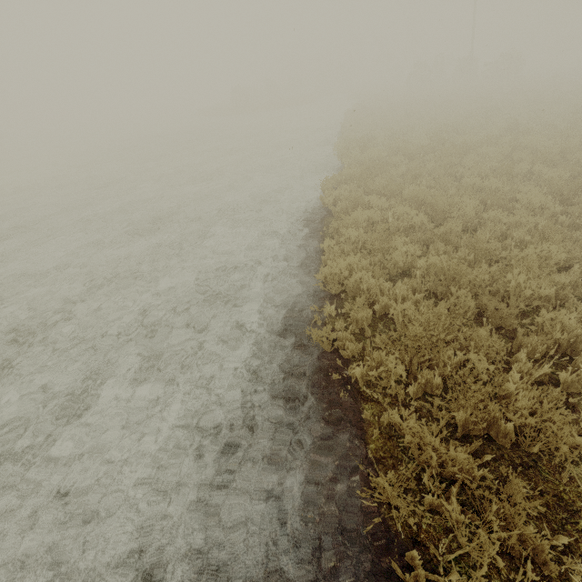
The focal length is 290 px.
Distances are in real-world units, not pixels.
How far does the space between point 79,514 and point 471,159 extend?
12.2m

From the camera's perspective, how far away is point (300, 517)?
2.69 metres

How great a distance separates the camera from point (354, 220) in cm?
650

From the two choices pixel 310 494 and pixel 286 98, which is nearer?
pixel 310 494

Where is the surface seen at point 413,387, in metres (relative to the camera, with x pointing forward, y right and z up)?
(3.28, 1.38, -1.09)

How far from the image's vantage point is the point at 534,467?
273 centimetres

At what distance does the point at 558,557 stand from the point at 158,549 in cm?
332

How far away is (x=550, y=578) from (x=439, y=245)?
4457 millimetres

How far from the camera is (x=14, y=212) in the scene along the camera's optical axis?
11.7m

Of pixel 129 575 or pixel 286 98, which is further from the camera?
pixel 286 98

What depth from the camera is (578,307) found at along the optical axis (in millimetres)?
3926

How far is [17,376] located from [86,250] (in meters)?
4.43

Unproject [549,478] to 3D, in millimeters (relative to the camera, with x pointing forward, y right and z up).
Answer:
(2646, 2353, -1708)

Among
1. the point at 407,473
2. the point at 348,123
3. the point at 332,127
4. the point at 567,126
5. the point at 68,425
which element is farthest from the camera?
the point at 332,127

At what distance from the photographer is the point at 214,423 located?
359 cm

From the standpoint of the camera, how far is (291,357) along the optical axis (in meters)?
4.18

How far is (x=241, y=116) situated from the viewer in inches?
1313

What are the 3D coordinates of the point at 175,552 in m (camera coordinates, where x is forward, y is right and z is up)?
(2.65, -1.06, -2.38)

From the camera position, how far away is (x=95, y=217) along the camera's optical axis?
10.2 m

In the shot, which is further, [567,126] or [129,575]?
[567,126]

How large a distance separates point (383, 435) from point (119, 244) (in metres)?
8.17

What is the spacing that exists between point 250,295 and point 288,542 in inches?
149

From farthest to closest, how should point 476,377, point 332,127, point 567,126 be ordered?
point 332,127
point 567,126
point 476,377
